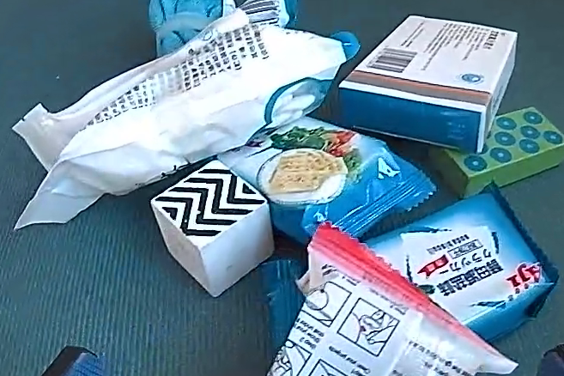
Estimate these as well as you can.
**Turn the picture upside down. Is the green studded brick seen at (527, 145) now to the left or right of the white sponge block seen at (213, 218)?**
left

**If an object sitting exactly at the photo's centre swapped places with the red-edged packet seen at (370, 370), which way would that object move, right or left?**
right

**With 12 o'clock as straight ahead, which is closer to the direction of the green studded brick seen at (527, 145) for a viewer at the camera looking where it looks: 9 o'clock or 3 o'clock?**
3 o'clock

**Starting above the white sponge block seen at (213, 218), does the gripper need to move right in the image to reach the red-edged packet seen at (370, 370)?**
yes

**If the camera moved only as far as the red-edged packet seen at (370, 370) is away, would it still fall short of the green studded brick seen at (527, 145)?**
yes

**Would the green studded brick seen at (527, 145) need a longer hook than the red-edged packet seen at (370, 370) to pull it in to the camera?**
yes

